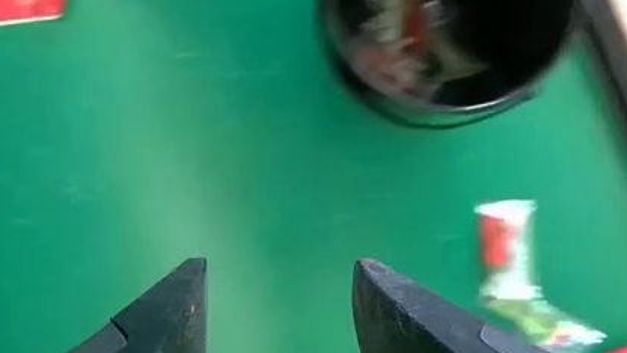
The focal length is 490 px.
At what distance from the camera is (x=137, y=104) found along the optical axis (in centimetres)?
39.4

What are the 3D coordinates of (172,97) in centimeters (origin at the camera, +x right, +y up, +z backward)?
(-11.6, 6.5, -39.7)

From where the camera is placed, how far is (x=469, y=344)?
2.78 inches

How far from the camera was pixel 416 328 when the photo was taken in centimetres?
7.8

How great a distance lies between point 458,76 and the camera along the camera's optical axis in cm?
39.1

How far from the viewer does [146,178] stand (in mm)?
390

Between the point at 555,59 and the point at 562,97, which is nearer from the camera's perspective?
the point at 555,59

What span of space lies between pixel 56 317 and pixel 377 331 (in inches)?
14.52

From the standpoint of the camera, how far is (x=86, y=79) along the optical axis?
392 millimetres

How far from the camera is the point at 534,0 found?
13.41 inches

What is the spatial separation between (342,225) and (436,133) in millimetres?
105

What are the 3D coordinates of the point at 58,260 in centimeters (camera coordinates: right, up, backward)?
(-21.0, -6.9, -37.8)

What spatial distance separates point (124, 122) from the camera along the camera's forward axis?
0.39 meters

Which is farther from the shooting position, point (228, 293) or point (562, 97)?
point (562, 97)

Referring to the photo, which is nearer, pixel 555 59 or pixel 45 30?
pixel 555 59

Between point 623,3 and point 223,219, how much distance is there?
0.35 metres

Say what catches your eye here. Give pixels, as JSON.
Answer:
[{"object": "red-and-clear twisted candy", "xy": [516, 281]}]

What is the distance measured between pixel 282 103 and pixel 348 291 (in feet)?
0.53
